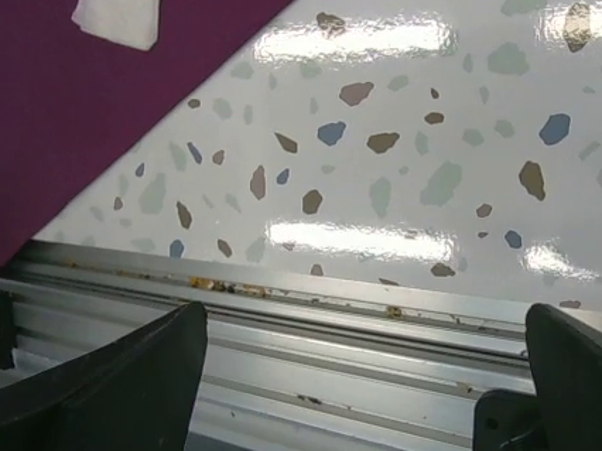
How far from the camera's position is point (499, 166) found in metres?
0.27

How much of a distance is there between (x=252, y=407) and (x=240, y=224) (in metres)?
0.12

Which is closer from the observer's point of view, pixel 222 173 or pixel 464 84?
pixel 464 84

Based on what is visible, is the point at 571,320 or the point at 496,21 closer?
the point at 571,320

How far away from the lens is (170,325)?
4.92 inches

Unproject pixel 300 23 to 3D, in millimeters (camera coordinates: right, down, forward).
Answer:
(0, -113, 317)

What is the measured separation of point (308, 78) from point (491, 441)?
0.22 metres

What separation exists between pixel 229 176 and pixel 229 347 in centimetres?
11.5

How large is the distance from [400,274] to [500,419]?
0.09 m

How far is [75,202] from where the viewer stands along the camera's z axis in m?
0.45

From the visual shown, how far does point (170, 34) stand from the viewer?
0.37m

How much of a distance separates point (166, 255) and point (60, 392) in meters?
0.32

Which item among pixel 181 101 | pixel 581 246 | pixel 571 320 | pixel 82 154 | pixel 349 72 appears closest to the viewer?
pixel 571 320

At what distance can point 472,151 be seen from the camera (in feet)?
0.90

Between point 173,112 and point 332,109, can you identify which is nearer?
point 332,109

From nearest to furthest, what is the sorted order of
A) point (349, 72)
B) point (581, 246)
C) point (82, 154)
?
point (581, 246), point (349, 72), point (82, 154)

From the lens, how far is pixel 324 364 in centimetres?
34.2

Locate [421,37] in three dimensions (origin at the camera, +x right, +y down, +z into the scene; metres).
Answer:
(0.062, -0.096, 0.281)

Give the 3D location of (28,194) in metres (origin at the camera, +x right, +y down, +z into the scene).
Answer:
(-0.215, -0.024, 0.470)

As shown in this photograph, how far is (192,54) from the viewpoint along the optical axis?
1.177 feet

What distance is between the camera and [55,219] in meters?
0.46

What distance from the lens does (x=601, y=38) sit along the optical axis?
236mm

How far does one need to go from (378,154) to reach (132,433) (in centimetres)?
22.6
